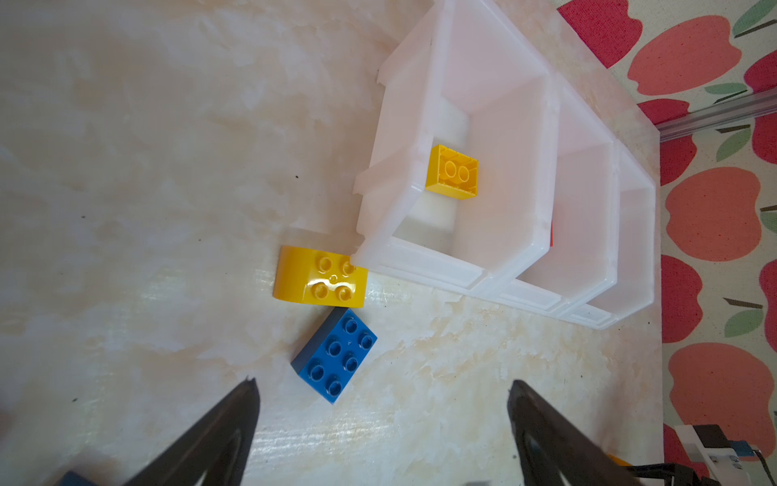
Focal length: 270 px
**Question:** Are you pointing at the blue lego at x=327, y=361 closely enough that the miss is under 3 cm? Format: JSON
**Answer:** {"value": false}

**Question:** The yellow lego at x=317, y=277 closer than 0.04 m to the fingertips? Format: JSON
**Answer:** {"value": false}

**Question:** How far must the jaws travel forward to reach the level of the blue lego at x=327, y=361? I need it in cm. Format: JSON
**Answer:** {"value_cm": 6.1}

